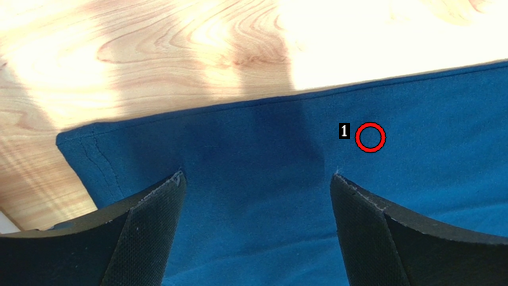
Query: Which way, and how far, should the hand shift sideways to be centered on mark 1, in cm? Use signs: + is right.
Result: 6.6
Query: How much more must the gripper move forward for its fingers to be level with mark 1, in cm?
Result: 2.0
